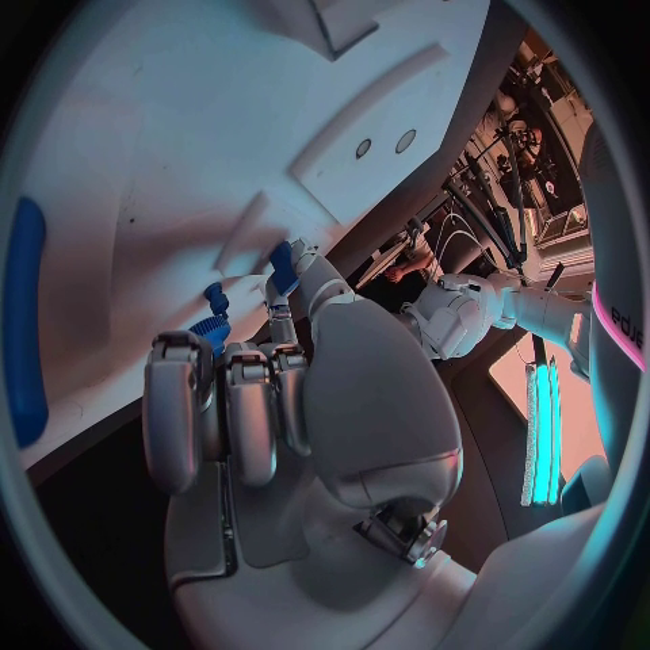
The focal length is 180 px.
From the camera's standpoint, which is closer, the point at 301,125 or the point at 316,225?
the point at 301,125

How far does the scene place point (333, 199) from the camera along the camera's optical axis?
12.3 centimetres

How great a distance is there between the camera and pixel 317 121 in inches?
2.56

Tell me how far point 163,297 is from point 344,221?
0.161 meters

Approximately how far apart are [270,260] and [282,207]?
4.4 centimetres

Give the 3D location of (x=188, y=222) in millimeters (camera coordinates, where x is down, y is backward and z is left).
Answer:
(-36, -64, 58)

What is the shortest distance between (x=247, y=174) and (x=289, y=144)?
2.2 cm

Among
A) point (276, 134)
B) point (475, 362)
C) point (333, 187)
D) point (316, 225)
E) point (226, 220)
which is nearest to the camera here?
point (276, 134)

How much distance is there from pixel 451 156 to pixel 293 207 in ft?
1.120

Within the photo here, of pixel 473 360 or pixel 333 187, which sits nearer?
pixel 333 187

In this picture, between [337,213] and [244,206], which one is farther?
[337,213]

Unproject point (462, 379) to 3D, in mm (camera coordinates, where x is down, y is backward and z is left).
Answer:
(575, -1935, -1873)

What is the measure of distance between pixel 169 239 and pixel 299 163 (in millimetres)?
70

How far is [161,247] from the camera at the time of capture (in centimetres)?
6.0

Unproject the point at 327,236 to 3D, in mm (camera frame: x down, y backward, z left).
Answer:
(-74, -181, -7)

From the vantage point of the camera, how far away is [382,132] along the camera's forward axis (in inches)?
3.28

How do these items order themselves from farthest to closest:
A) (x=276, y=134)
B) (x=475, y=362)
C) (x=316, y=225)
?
(x=475, y=362)
(x=316, y=225)
(x=276, y=134)

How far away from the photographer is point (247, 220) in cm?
8.8

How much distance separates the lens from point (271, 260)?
5.00 inches

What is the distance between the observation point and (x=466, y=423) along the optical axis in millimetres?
1436

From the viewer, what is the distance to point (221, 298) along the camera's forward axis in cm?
11.7

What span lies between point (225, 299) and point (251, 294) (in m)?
0.062

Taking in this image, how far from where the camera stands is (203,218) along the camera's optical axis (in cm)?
6.9
